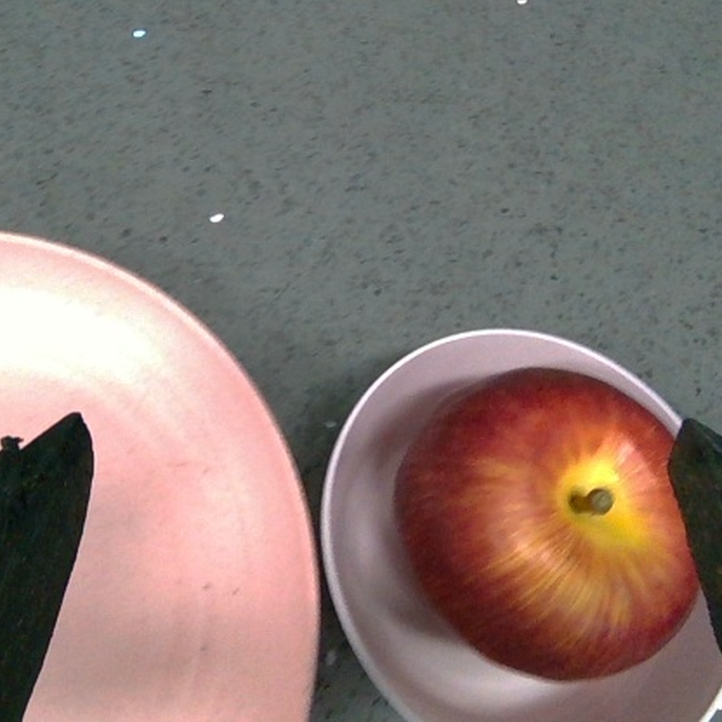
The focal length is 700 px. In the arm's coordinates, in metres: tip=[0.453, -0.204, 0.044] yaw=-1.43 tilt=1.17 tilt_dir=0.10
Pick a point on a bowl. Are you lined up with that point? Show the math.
Bowl: pixel (429, 674)
Going straight down, the gripper lands at: (299, 619)
Offset right in the image ≈ 0.037 m
Offset up in the image ≈ -0.011 m
Image right, in the arm's axes = (cos(yaw), sin(yaw)) = (cos(-1.43), sin(-1.43)) = (0.140, -0.990)
Image up, in the arm's axes = (-sin(yaw), cos(yaw)) = (0.990, 0.140)
Move = offset right × image right + offset up × image up = 0.037 × (0.140, -0.990) + (-0.011) × (0.990, 0.140) = (-0.006, -0.038) m
Target = tip + move = (0.453, -0.204) + (-0.006, -0.038) = (0.447, -0.242) m
Length of the move = √((-0.006)² + (-0.038)²) = 0.038 m
Lined up (within 0.02 m)? 0.038 ≥ 0.02, so no
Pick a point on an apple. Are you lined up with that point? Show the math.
Apple: pixel (538, 514)
Going straight down, the gripper lands at: (299, 619)
Offset right in the image ≈ 0.052 m
Offset up in the image ≈ 0.015 m
Image right, in the arm's axes = (cos(yaw), sin(yaw)) = (cos(-1.43), sin(-1.43)) = (0.140, -0.990)
Image up, in the arm's axes = (-sin(yaw), cos(yaw)) = (0.990, 0.140)
Move = offset right × image right + offset up × image up = 0.052 × (0.140, -0.990) + 0.015 × (0.990, 0.140) = (0.022, -0.049) m
Target = tip + move = (0.453, -0.204) + (0.022, -0.049) = (0.475, -0.253) m
Length of the move = √(0.022² + (-0.049)²) = 0.054 m
Lined up (within 0.02 m)? 0.054 ≥ 0.02, so no
